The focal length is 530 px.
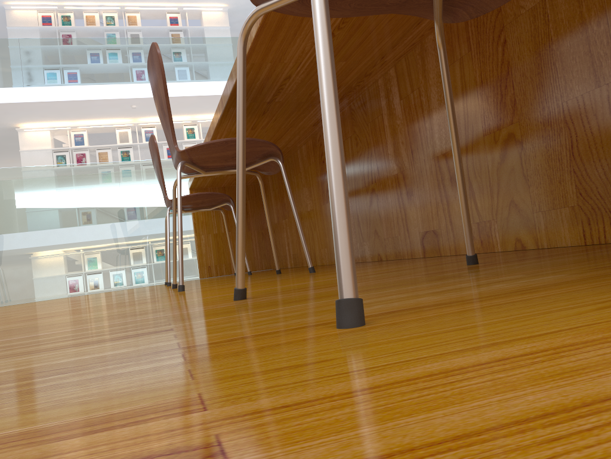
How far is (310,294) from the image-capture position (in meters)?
0.63

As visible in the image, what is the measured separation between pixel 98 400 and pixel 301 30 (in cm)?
113

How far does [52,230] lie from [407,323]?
3.12 m

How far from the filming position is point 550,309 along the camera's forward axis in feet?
0.91

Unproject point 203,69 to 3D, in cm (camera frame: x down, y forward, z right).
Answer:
(-254, 838, -162)

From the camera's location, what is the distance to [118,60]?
8026 millimetres

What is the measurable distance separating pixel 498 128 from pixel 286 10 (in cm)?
62

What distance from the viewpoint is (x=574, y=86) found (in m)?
0.92

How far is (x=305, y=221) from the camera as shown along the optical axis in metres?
2.54

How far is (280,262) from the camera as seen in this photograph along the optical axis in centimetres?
311

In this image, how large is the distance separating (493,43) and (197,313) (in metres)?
0.88

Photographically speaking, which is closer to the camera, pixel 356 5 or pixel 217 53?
pixel 356 5

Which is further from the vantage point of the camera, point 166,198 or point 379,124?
point 166,198

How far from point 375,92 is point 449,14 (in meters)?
0.93

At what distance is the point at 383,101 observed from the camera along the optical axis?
5.30ft

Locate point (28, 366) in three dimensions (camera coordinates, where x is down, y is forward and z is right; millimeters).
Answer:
(84, 325, -170)

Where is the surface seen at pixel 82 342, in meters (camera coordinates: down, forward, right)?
(0.09, 0.43, -0.18)

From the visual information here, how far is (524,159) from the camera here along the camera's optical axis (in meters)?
1.06

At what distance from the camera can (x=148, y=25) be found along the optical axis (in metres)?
11.5

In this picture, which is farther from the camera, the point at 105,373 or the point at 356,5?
the point at 356,5

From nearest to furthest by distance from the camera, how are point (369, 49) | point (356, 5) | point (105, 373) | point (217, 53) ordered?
1. point (105, 373)
2. point (356, 5)
3. point (369, 49)
4. point (217, 53)

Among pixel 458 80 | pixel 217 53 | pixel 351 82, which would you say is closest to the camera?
pixel 458 80

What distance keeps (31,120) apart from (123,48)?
1.88m
